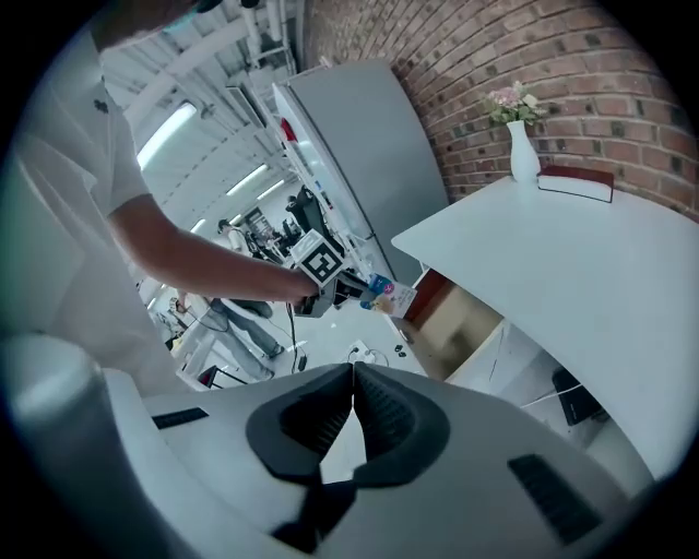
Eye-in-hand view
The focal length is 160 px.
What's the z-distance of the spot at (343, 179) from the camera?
Roughly 70.6 cm.
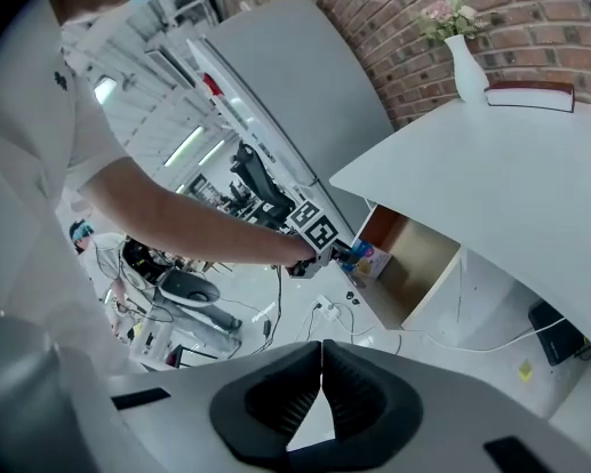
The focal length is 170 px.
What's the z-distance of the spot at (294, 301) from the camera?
Roughly 144.3 cm.
